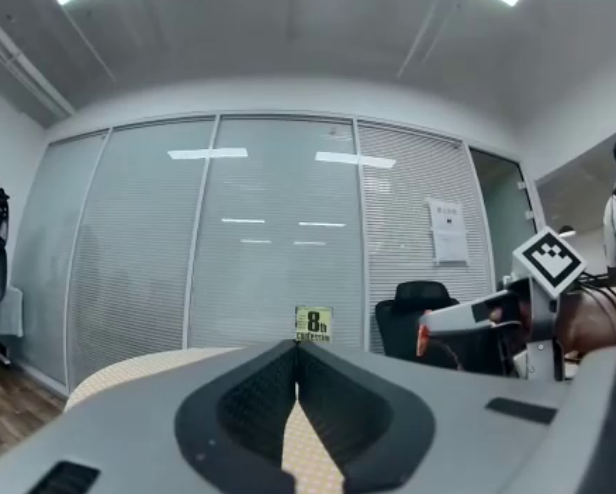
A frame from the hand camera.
The range from the camera to the point at (270, 314) is 4.0 feet.
Seen from the camera, of the point at (248, 55) and the point at (236, 235) the further one is the point at (248, 55).
The distance separating the point at (236, 235) and the point at (248, 55) is roughly 6.0 feet.
